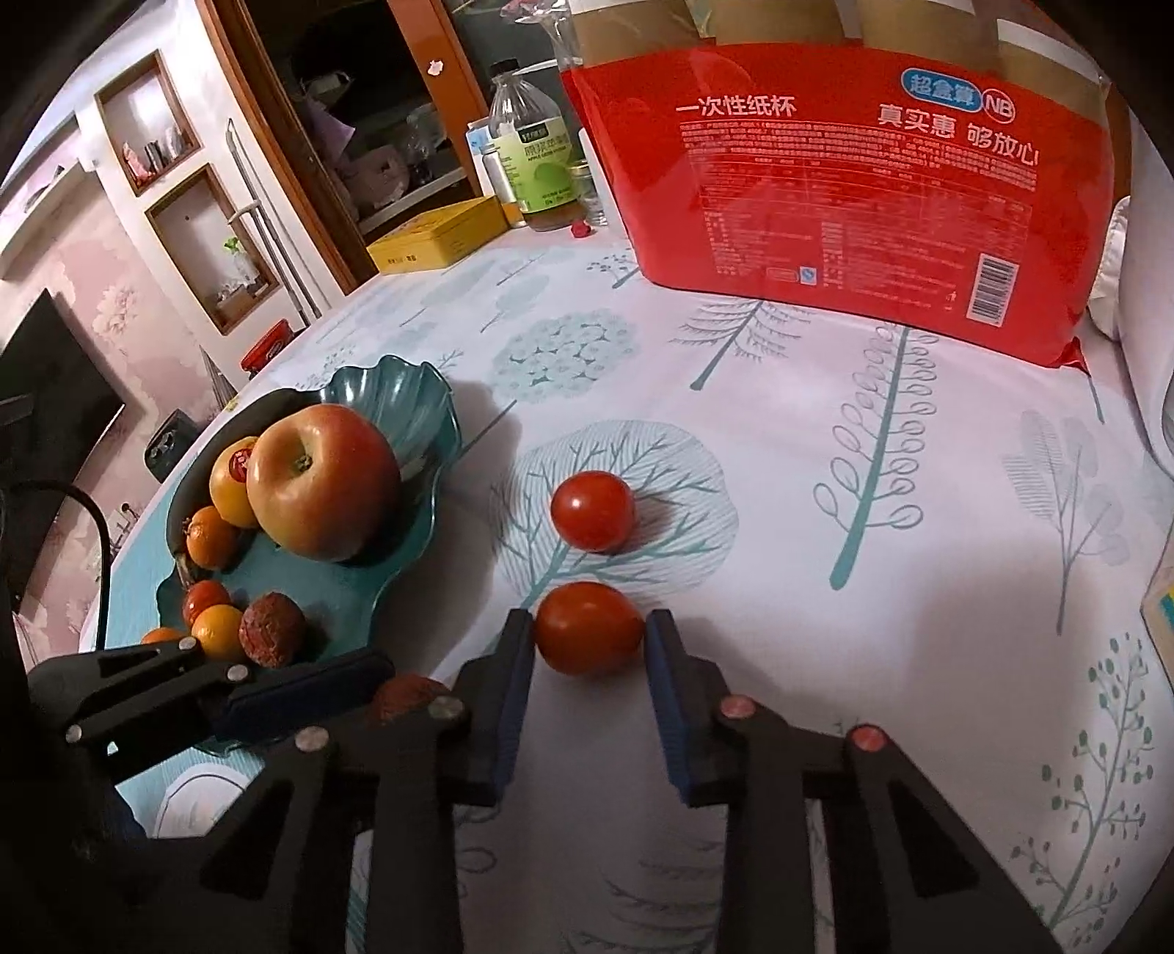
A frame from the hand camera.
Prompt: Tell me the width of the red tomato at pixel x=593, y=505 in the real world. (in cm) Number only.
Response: 2.7

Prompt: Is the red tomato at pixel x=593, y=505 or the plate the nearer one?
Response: red tomato

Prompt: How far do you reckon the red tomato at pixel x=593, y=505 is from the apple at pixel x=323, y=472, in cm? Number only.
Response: 10.1

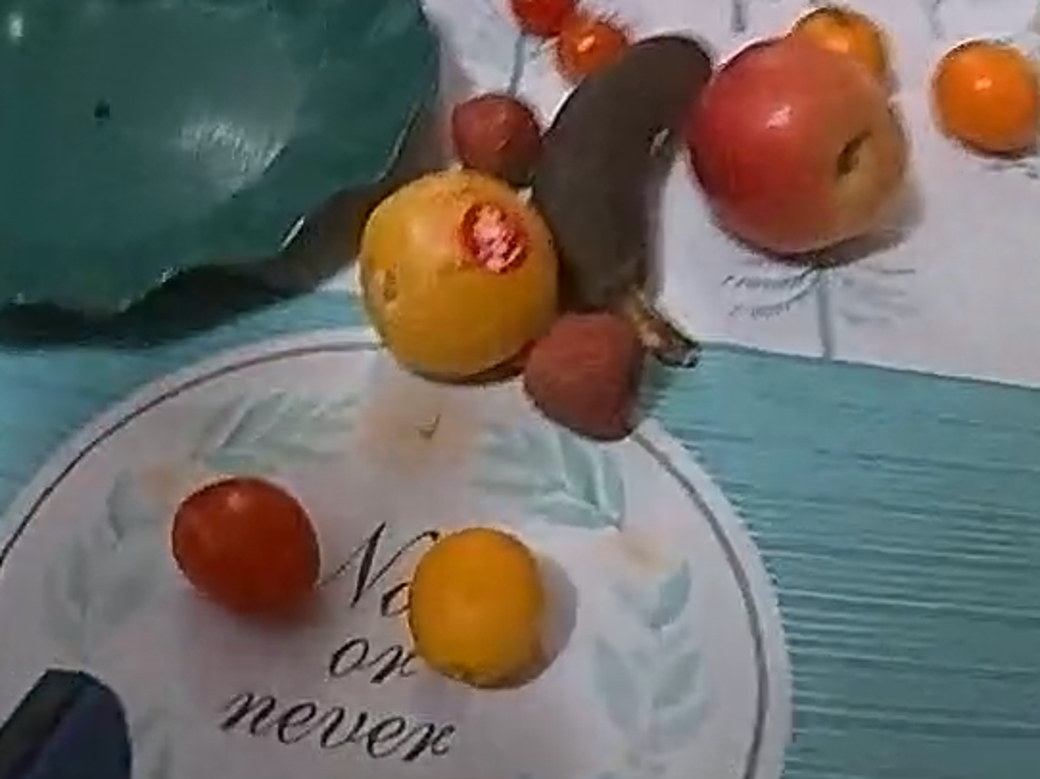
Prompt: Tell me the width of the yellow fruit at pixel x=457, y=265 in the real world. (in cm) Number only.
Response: 5.3

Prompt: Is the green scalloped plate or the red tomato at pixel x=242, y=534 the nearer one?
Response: red tomato

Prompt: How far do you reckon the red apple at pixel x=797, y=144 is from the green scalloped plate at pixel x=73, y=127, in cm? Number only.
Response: 24.9

